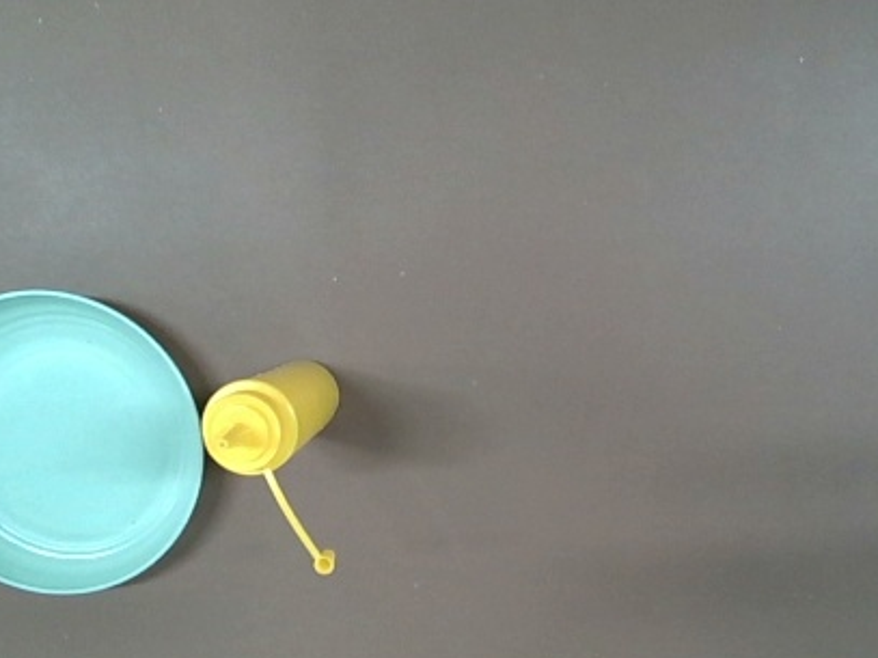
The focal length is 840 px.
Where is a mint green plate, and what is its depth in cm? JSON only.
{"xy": [48, 421], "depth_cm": 54.8}
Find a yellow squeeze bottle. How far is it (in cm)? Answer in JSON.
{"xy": [264, 417], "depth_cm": 39.5}
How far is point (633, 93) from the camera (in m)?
0.511
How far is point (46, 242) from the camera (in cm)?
53.5
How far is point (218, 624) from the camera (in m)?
0.575
